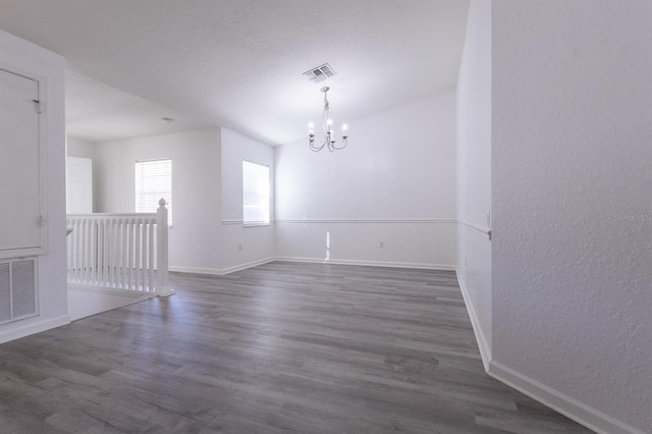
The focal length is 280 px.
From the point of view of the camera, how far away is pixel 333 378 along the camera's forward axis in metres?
1.65

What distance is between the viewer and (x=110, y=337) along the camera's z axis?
2.25m

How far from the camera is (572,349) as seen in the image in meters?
1.33

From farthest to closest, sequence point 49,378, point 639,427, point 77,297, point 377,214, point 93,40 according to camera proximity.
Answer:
point 377,214, point 77,297, point 93,40, point 49,378, point 639,427

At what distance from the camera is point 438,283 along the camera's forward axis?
12.8 ft

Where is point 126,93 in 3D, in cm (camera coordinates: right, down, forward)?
(-238, -148, 334)

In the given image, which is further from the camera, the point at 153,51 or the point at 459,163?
the point at 459,163

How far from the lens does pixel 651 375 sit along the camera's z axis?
1116mm

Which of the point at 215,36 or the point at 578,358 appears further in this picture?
the point at 215,36

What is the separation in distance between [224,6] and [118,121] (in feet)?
10.4

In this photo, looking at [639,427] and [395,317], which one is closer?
[639,427]

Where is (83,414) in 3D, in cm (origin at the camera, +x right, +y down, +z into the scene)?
(-119, 97, 137)

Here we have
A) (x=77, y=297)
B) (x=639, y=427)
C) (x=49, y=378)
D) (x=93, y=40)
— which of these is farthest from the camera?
(x=77, y=297)

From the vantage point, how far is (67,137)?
5.11 m

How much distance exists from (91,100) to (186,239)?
2.41 m

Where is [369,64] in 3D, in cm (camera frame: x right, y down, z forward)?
(55, -193, 354)

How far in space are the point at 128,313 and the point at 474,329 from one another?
10.8 ft

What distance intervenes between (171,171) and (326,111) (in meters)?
2.98

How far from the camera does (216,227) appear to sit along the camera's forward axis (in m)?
4.72

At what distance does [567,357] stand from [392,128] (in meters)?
4.51

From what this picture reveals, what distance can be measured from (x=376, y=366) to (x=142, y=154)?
5553 millimetres

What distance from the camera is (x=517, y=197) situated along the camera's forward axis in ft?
5.01

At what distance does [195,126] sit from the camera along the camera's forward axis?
4.69 m
